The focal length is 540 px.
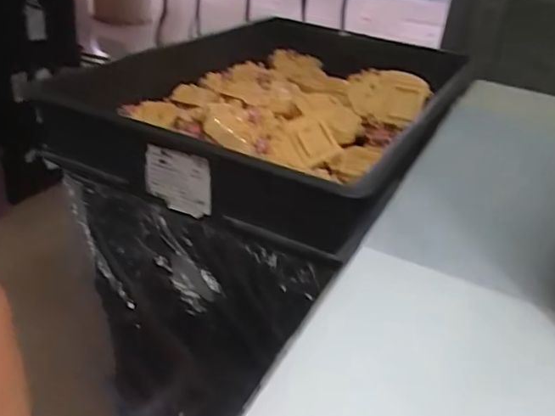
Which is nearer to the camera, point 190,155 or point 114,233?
point 190,155

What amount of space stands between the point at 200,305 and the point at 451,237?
1.099 feet

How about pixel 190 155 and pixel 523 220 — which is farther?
pixel 523 220

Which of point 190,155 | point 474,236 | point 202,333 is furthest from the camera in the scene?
point 474,236

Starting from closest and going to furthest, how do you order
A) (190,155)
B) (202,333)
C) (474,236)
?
1. (190,155)
2. (202,333)
3. (474,236)

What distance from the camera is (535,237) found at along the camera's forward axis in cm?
64.4

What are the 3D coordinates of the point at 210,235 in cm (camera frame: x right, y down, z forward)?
(-6.8, 2.8, 54.9)

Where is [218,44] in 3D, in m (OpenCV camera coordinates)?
(-0.092, -0.255, 0.862)

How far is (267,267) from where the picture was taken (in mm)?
525

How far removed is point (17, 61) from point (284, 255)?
1385mm

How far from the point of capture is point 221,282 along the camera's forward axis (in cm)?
57.4

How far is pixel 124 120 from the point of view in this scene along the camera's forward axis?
0.543 metres

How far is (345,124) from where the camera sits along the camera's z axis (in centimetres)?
67.5

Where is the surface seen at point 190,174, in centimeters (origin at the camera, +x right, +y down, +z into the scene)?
(-8.7, -3.3, 54.1)

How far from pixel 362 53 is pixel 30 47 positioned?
44.97 inches

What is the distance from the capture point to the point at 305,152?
2.062 feet

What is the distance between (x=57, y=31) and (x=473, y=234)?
4.639ft

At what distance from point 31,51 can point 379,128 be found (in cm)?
133.1

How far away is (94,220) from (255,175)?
0.649ft

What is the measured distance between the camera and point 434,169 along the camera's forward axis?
2.240ft

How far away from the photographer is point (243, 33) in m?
0.941

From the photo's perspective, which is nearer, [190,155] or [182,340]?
[190,155]

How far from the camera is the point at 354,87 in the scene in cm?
70.3
